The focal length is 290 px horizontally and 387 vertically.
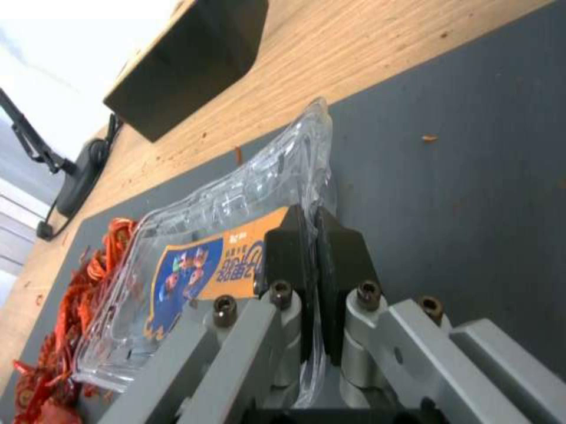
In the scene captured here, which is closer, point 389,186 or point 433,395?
point 433,395

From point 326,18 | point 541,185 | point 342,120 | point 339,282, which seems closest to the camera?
point 339,282

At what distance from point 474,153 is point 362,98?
8.1cm

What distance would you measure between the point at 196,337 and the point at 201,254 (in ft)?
0.371

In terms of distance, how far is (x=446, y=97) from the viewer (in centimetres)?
15.9

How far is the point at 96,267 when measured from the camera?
0.323 meters

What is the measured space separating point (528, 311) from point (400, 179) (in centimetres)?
7.2

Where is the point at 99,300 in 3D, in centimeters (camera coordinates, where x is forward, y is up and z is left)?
(27.5, -6.3, 17.7)

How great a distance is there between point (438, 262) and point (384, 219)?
3.3 cm

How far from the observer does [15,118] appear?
0.576 meters

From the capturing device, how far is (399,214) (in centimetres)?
15.0

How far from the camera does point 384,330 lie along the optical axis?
8.1cm

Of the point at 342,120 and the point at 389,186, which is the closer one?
the point at 389,186

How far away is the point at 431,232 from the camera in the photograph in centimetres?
13.6

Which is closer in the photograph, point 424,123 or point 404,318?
point 404,318

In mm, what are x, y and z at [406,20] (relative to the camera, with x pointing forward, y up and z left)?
(206, 105, -89)

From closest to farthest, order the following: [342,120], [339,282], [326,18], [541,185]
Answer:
[339,282]
[541,185]
[342,120]
[326,18]

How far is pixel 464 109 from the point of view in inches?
5.91

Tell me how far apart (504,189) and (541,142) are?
0.070ft

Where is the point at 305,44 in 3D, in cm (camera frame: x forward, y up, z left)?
(27.9, 12.4, -2.1)

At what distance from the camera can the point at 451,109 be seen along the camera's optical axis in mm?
154

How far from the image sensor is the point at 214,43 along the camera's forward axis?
305 mm

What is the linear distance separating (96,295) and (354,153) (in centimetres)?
27.0
